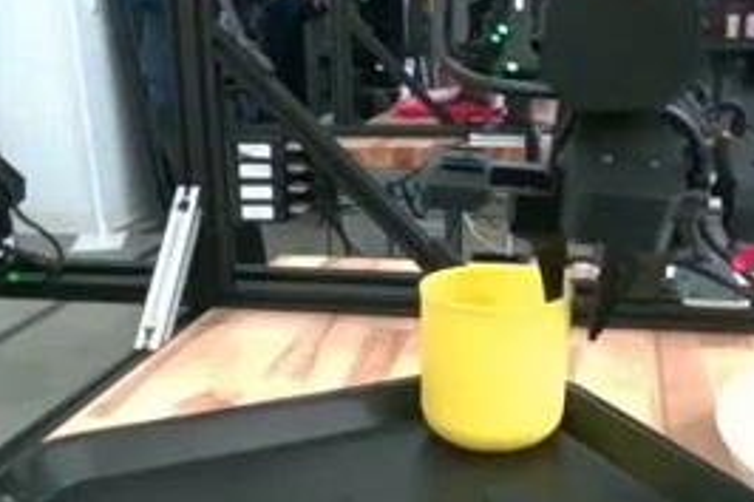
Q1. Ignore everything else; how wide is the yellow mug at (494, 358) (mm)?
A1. 80mm

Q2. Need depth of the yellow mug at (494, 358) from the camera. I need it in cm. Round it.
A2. 51cm

